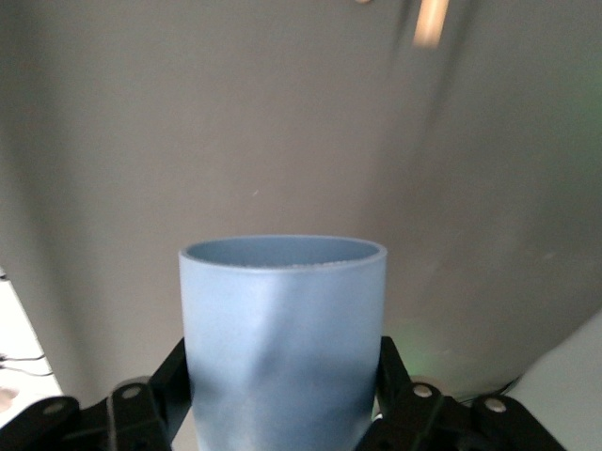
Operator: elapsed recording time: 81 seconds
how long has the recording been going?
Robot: 81 seconds
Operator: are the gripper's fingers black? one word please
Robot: yes
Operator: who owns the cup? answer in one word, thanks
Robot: unknown
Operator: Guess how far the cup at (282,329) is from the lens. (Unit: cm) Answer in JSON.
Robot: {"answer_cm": 10.7}
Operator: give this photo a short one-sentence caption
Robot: a pale blue cup sits between the fingers of a gripper.
